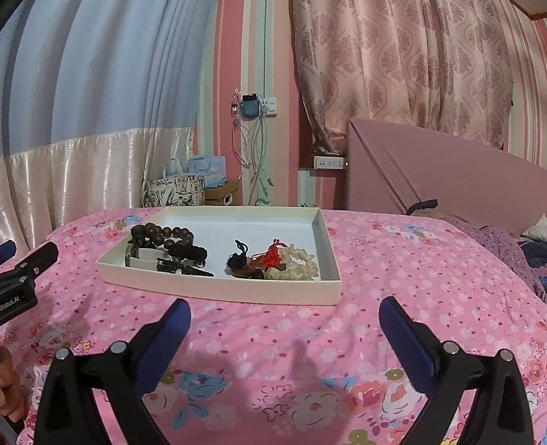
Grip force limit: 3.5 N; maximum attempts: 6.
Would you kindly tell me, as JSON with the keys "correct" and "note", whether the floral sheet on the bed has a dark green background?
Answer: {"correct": false, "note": "The background of the floral sheet is pink, not dark green."}
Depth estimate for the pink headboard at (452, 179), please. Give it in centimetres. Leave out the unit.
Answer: 92.8
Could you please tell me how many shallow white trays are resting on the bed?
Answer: There is one shallow white tray on the bed.
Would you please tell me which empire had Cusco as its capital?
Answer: The Inca Empire
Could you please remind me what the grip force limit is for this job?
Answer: The grip force limit is 3.5 N.
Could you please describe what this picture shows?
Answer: A bedroom is seen from behind dark gripper fingers, with an open tray of small mixed items on a patterned bed and curtains, striped wallpaper and cables behind it.
